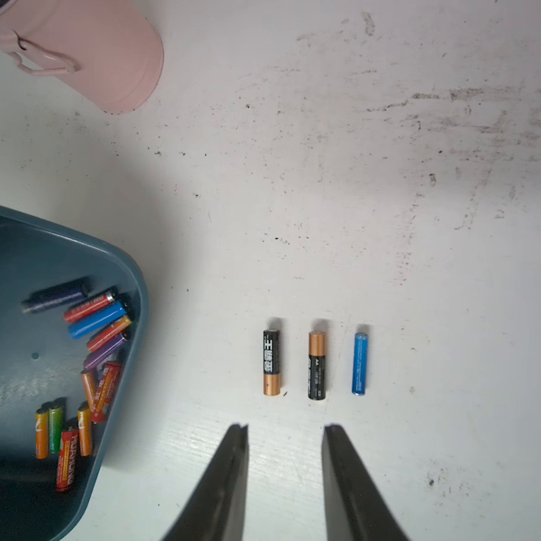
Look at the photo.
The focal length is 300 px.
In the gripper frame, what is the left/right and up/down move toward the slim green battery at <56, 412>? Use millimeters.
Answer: 211 millimeters to the left / 153 millimeters down
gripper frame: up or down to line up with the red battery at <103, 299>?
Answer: down
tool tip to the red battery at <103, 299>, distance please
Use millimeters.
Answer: 246 millimeters
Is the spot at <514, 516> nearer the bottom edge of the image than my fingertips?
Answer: yes
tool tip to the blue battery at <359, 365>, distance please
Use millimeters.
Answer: 151 millimeters
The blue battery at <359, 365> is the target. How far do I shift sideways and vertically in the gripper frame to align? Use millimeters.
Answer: 61 millimeters to the right / 77 millimeters down
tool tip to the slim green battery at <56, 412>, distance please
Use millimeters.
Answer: 294 millimeters
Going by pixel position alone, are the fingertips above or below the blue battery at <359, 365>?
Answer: below
